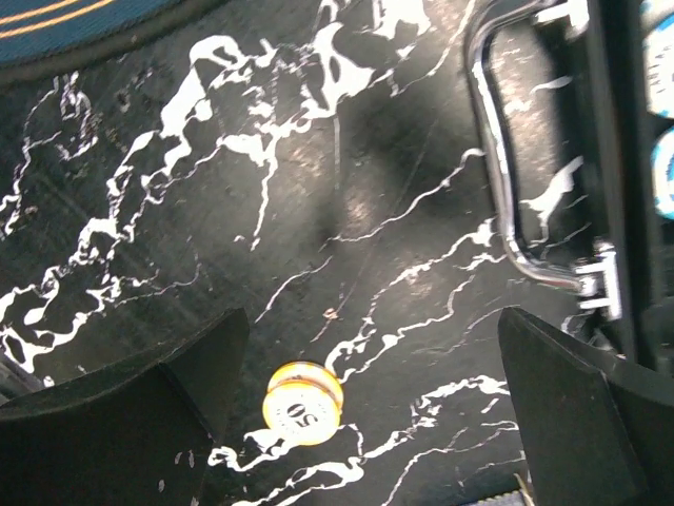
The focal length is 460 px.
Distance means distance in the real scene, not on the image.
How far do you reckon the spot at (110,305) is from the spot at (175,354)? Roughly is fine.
approximately 16 cm
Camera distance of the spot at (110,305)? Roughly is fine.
approximately 25 cm
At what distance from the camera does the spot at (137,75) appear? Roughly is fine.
approximately 20 cm
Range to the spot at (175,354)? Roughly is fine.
approximately 10 cm
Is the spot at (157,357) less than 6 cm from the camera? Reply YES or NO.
NO
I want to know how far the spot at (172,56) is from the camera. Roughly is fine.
approximately 19 cm
